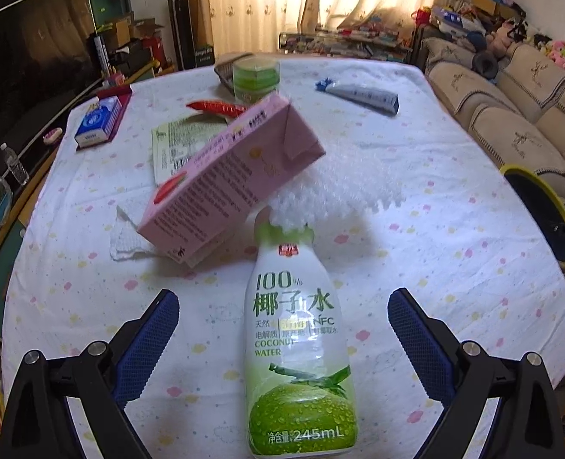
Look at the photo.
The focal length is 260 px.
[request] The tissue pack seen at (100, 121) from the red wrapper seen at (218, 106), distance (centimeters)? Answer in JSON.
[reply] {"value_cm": 18.5}
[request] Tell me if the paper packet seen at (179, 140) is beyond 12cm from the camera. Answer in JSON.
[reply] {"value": true}
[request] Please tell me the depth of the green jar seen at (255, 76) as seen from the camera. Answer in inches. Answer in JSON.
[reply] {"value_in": 10.1}
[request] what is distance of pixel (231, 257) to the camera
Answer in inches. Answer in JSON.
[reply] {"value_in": 7.5}
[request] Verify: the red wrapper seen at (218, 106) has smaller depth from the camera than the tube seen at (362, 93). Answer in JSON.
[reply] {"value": true}
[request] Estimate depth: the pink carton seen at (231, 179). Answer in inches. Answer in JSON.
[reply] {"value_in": 5.6}
